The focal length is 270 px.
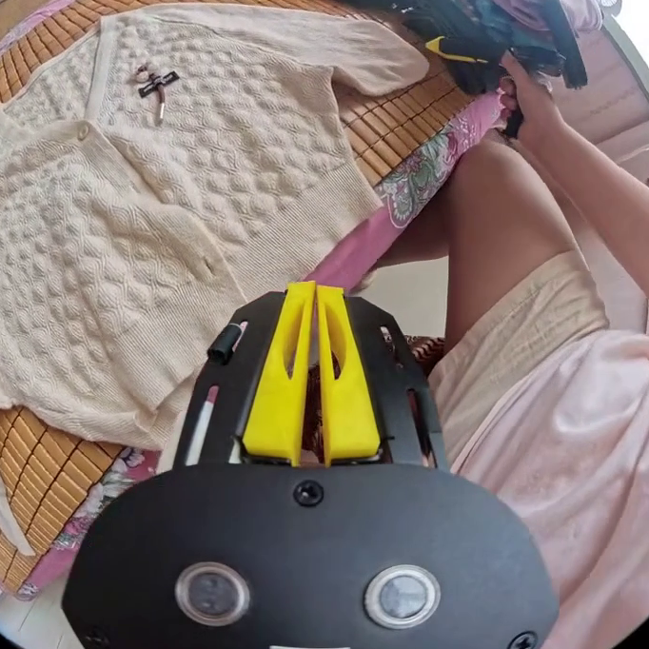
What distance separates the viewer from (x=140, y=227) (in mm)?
210

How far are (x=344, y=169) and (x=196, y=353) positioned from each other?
249mm

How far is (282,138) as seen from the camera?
0.245 m

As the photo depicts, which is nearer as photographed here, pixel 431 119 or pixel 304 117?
pixel 304 117

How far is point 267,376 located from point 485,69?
63.2 centimetres

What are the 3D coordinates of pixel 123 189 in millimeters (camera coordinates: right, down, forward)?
(-207, -129, 202)

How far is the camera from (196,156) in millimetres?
227

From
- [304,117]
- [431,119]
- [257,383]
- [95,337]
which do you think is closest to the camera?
[257,383]

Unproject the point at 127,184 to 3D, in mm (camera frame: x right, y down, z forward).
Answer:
(-204, -136, 204)

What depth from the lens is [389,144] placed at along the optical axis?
29.9 cm

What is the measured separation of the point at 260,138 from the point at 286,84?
0.097m

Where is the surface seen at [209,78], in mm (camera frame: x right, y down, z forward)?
(-146, -299, 221)

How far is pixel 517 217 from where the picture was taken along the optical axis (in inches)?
11.17

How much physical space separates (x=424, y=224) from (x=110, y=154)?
0.482 m

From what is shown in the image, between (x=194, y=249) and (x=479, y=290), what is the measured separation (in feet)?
1.096

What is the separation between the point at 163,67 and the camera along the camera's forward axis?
0.669ft

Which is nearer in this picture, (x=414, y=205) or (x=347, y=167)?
(x=347, y=167)

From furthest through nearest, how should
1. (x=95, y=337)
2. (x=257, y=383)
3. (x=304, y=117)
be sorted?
(x=304, y=117), (x=95, y=337), (x=257, y=383)

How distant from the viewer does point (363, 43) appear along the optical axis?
0.914 feet

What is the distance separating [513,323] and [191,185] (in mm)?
374

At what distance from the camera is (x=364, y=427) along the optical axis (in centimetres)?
7.0

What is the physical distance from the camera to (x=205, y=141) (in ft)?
0.750
